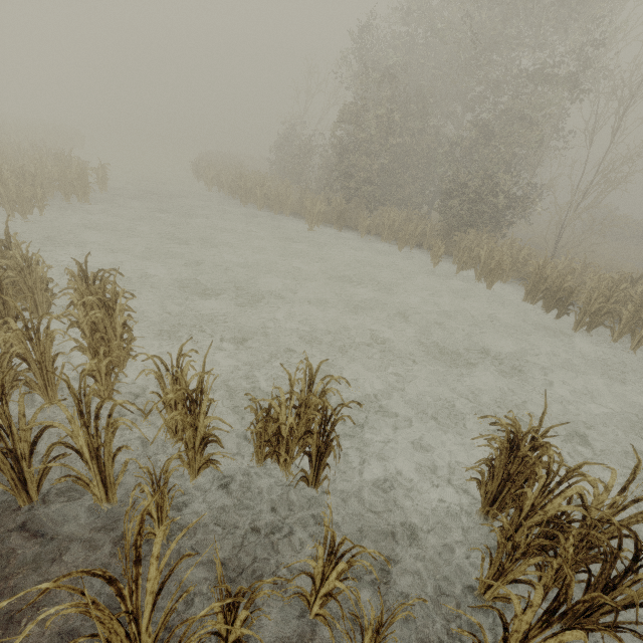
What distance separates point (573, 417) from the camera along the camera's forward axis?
6883 millimetres

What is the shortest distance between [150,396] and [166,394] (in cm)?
147

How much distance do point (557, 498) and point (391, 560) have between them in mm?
2000

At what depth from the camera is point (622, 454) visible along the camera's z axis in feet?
20.0

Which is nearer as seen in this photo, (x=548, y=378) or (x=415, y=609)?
(x=415, y=609)

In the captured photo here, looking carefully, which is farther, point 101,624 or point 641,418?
point 641,418

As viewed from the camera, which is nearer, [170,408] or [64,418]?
[170,408]

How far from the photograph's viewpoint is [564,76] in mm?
15047

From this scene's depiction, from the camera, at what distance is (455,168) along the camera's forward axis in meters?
18.0

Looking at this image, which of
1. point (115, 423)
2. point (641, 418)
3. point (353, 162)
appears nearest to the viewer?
point (115, 423)

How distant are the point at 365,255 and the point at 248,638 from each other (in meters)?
14.2

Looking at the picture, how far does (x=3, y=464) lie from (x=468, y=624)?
17.0 feet

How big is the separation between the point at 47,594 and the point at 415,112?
23610 millimetres

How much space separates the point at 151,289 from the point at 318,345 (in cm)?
515

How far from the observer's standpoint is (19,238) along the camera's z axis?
1080 cm

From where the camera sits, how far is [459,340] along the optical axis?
9.28m

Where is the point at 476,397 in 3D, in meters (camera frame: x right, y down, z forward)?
(3.38, 1.65, 7.00)

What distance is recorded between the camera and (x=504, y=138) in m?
16.8

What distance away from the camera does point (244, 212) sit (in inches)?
771

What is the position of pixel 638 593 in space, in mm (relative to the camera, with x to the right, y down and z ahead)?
(2908, 2493, 2949)

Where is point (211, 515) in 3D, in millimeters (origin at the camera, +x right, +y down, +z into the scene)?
(-1361, 2405, 3977)

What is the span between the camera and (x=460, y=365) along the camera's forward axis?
26.5ft

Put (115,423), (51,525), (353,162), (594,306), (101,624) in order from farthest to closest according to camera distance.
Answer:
(353,162) > (594,306) > (51,525) > (115,423) > (101,624)
